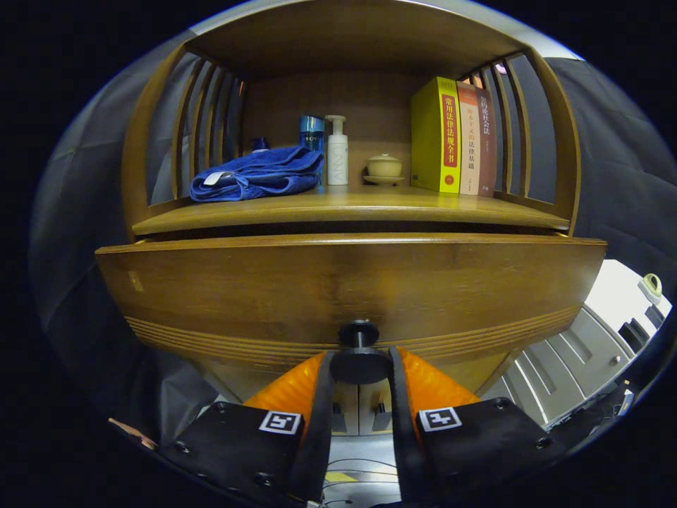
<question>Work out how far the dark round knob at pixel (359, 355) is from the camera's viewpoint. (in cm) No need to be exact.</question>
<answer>12cm.</answer>
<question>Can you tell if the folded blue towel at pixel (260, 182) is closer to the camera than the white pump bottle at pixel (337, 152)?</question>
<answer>Yes.</answer>
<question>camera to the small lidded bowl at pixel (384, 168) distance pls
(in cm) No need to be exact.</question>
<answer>45cm.</answer>
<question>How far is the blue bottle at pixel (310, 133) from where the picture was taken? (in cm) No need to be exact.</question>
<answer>43cm.</answer>
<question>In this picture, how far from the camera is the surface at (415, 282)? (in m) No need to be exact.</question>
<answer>0.14m.</answer>
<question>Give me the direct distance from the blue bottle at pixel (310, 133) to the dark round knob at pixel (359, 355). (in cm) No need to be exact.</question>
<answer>49cm.</answer>
